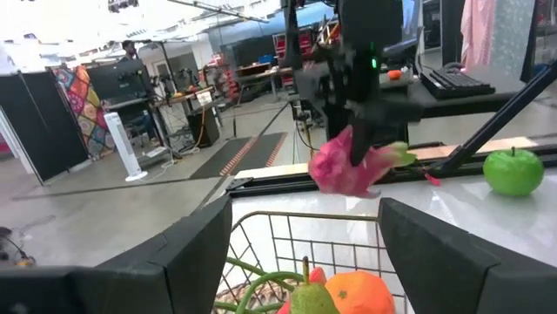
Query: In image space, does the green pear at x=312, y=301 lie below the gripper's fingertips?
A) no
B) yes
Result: B
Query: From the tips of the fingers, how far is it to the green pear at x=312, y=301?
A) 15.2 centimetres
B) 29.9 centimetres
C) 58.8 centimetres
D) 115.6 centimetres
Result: A
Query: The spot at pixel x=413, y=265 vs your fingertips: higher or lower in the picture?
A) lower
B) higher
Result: A
